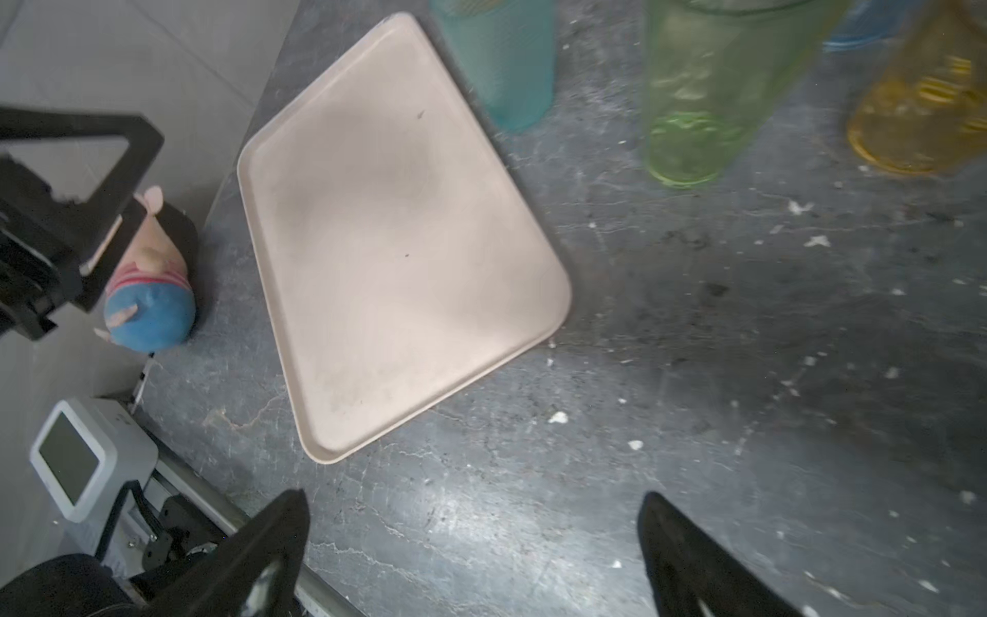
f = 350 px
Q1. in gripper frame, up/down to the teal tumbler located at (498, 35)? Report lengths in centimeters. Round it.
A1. 13 cm up relative to the gripper axis.

